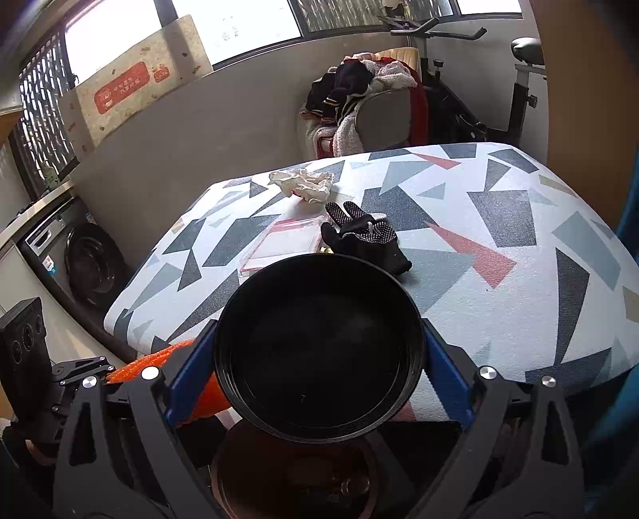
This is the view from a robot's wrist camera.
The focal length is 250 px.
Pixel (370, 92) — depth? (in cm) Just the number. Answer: 76.9
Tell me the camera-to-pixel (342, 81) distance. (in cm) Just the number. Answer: 78.5
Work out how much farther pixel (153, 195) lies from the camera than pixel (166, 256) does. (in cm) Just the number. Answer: 65.5
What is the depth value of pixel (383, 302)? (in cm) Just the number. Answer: 12.0
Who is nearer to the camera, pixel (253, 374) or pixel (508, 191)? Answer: pixel (253, 374)
